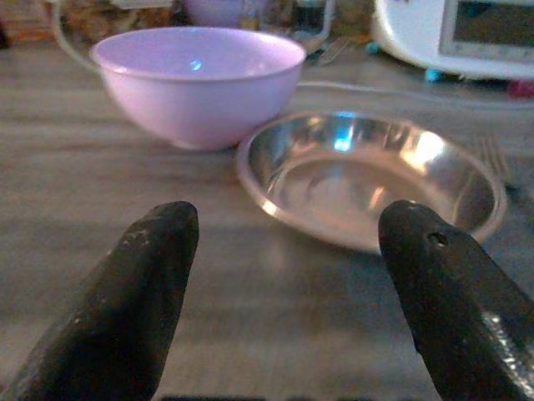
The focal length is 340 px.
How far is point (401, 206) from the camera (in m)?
0.092
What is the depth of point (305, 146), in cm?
24.4
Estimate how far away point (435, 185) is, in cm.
22.0
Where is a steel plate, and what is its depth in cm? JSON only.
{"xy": [371, 177], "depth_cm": 23.5}
